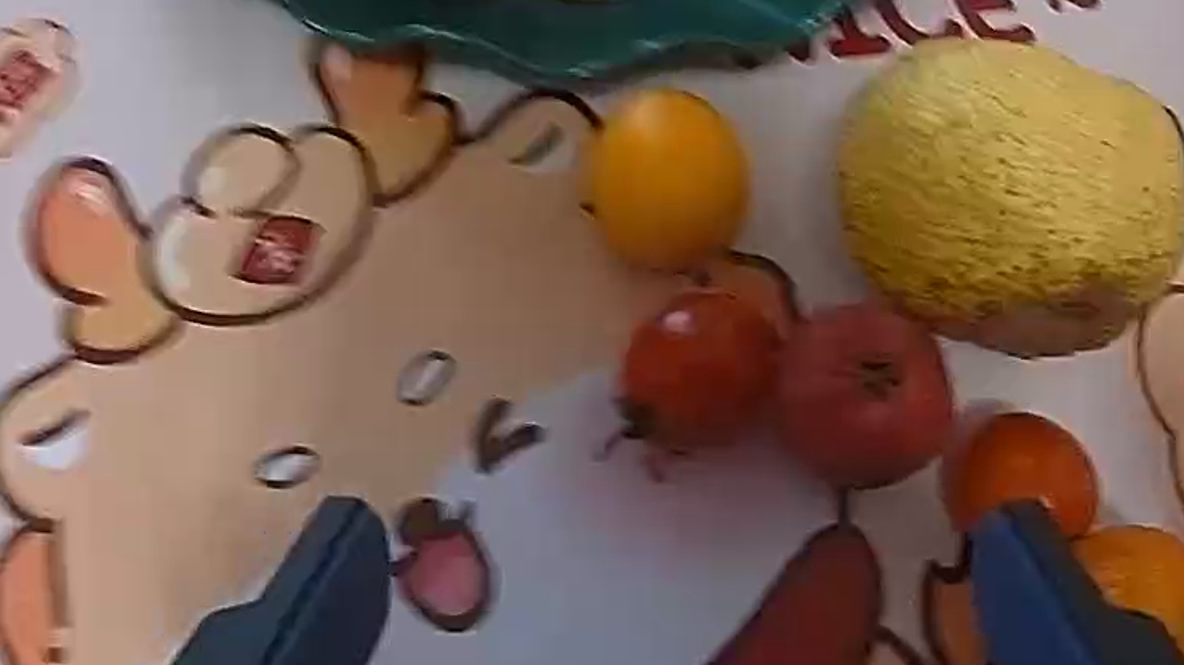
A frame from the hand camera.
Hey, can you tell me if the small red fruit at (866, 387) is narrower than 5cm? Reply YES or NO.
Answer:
YES
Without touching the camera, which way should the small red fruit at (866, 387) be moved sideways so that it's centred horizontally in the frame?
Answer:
Left
